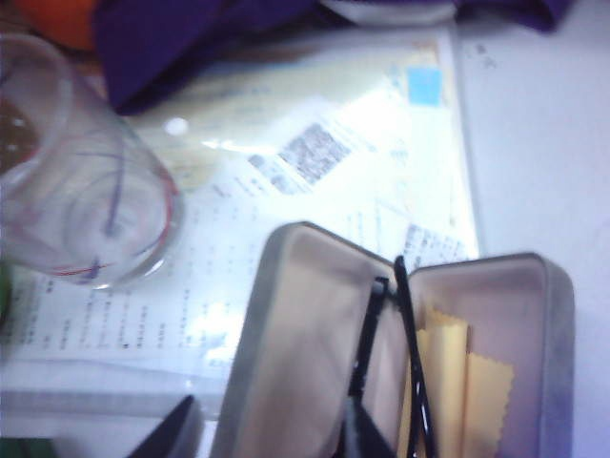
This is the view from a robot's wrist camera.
Question: Moving forward 100 millimeters along where it's aimed, does the hand stay short of the orange ball near (x=62, y=19)? Write 1 for yes and 0 for no.
Answer: 1

Question: Looking through the gripper camera, what's the vertical distance between the gripper's aim line and the orange ball near (x=62, y=19)?
Answer: up by 65 millimeters

Question: The gripper must shift which way to line up with the orange ball near (x=62, y=19), left or right?
Answer: left

